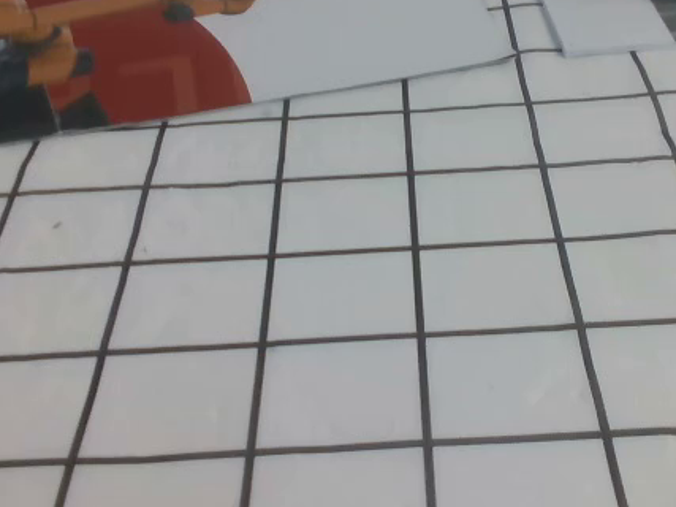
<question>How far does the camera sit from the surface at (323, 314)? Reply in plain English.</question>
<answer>The surface at (323, 314) has a depth from the camera of 30.1 centimeters.</answer>
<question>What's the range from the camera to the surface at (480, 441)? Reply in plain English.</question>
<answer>The camera is separated from the surface at (480, 441) by 26.1 centimeters.</answer>
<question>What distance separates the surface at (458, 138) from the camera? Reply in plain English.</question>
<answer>The distance between the lens and the surface at (458, 138) is 36.2 centimeters.</answer>
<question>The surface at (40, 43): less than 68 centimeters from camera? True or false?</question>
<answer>true</answer>
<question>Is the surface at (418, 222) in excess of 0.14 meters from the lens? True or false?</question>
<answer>true</answer>
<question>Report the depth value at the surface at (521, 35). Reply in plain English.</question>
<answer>Along the camera's viewing axis, the surface at (521, 35) is 41.4 centimeters out.</answer>
